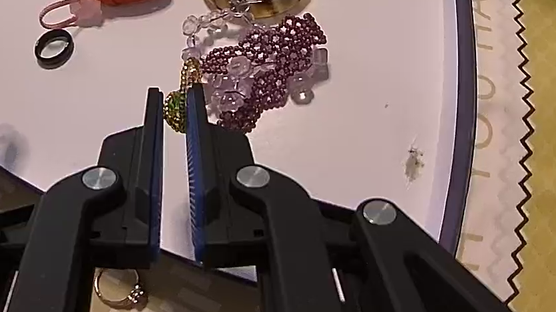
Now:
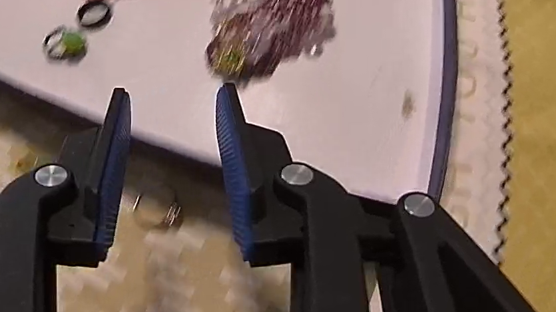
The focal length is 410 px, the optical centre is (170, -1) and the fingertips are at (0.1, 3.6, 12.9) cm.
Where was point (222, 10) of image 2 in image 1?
[197, 45]
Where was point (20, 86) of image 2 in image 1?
out of view
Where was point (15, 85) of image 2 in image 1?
out of view
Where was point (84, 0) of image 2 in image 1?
[44, 30]
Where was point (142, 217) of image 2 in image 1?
[104, 294]
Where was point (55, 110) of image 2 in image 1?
[3, 171]
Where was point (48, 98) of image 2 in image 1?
out of view
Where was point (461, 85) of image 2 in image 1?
[475, 133]
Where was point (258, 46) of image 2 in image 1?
[238, 91]
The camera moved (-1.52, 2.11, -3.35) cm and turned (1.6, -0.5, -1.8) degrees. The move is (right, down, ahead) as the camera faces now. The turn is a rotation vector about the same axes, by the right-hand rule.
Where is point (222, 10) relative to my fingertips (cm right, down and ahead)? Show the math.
In image 1: (197, 45)
Lens distortion: small
Corrected for the turn = (197, 45) rotated by (-1.6, 0.5, 1.8) degrees = (199, 58)
Shift in y = 58 - 10 = 48 px
Pixels from centre = 58 - (-1) = 59 px
Depth = (focal length · move down - pixels from centre · move ahead) / shift = (410 · 2.11 - 59 · (-3.35)) / 48 = (865.1 - (-197.65)) / 48 = 1062.75 / 48 = 22.1 cm
Right of the camera = (x - centre x) · depth / focal length = (222 - 170) · 22.1 / 410 = 2.8 cm
Down from the camera = (y - centre y) · depth / focal length = (10 - (-1)) · 22.1 / 410 = 0.6 cm
From the fingertips = (right, down, depth) - fingertips = (2.8, 0.6, 22.1) - (0.1, 3.6, 12.9) = (2.7, -3.0, 9.2) cm
Is that point where the fingertips would close? no
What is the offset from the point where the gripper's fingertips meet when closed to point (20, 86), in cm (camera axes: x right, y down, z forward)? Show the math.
In image 1: out of view, so can't triangulate
Depth ≈ 18.1 cm
Right of the camera ≈ -7.0 cm
Down from the camera ≈ 4.1 cm
From the fingertips = (right, down, depth) - fingertips = (-7.0, 4.1, 18.1) - (0.1, 3.6, 12.9) = (-7.1, 0.5, 5.2) cm
Is that point where the fingertips would close? no
